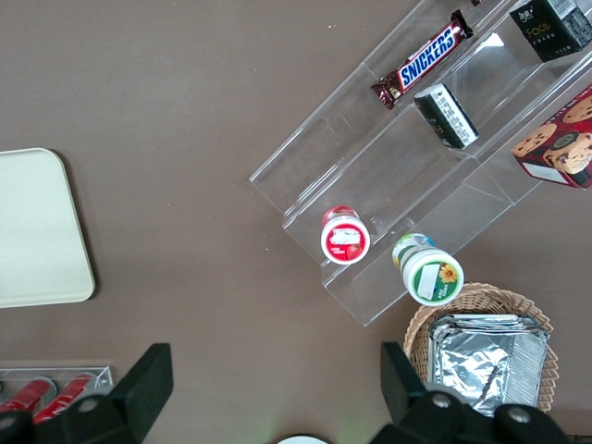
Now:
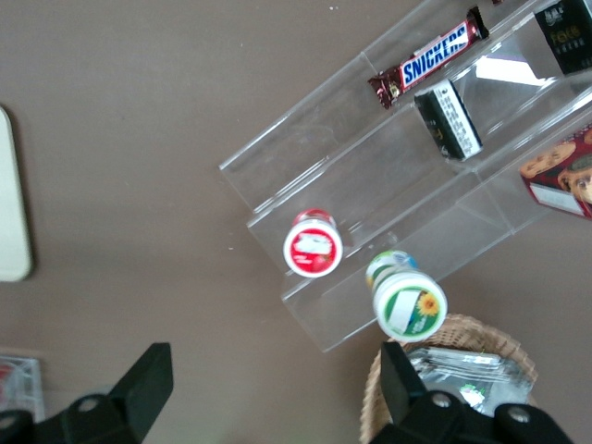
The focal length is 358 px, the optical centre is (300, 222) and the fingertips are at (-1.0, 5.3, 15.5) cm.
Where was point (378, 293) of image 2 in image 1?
[406, 270]
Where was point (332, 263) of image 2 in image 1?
[363, 250]
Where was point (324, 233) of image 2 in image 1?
[353, 226]
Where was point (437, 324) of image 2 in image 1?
[457, 289]
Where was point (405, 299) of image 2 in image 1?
[428, 272]
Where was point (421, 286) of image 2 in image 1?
[440, 259]
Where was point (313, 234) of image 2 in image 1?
[344, 228]
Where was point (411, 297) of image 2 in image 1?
[433, 269]
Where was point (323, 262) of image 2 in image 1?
[355, 250]
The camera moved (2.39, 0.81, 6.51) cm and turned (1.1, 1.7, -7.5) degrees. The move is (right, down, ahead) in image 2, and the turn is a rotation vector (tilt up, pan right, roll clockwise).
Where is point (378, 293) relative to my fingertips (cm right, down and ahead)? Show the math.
In image 1: (406, 270)
Lens distortion: small
With the camera's turn undone = (406, 270) rotated by (-1.1, -1.7, 7.5) degrees = (387, 289)
Parallax in x = 387 - 378 = 9 px, too small to triangulate
Estimated depth ~ 28.9 cm
Right of the camera = (x - centre x) * depth / focal length = (378 - 300) * 28.9 / 358 = 6.3 cm
Down from the camera = (y - centre y) * depth / focal length = (293 - 222) * 28.9 / 358 = 5.7 cm
From the fingertips = (right, down, depth) - fingertips = (6.3, 5.7, 28.9) - (-1.0, 5.3, 15.5) = (7.3, 0.4, 13.4) cm
If I closed now, would that point be between the fingertips? no
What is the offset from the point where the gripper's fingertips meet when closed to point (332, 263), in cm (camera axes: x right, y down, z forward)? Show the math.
In image 1: (363, 250)
Lens distortion: small
With the camera's turn undone = (363, 250) rotated by (-1.1, -1.7, 7.5) degrees = (348, 264)
Parallax in x = 348 - 332 = 16 px
Pixels from centre = 348 - 300 = 48 px
Depth = (focal length * move right - pixels from centre * move ahead) / parallax = (358 * 2.39 - 48 * 6.51) / 16 = (855.62 - 312.48) / 16 = 543.14 / 16 = 33.9 cm
Right of the camera = (x - centre x) * depth / focal length = (332 - 300) * 33.9 / 358 = 3.0 cm
Down from the camera = (y - centre y) * depth / focal length = (263 - 222) * 33.9 / 358 = 3.9 cm
From the fingertips = (right, down, depth) - fingertips = (3.0, 3.9, 33.9) - (-1.0, 5.3, 15.5) = (4.0, -1.4, 18.4) cm
If I closed now, would that point be between the fingertips? no
